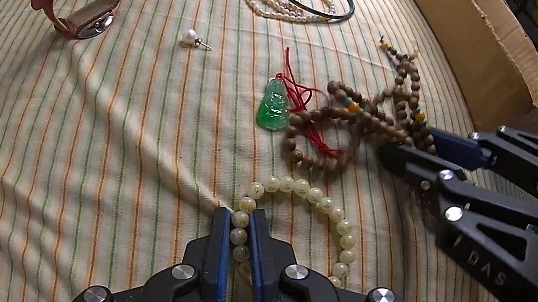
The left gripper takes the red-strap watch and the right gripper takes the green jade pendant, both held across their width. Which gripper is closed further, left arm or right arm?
Right arm
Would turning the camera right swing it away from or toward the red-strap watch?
Away from
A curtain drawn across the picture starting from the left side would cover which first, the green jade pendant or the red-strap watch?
The red-strap watch
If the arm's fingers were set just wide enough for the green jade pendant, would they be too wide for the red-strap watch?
No
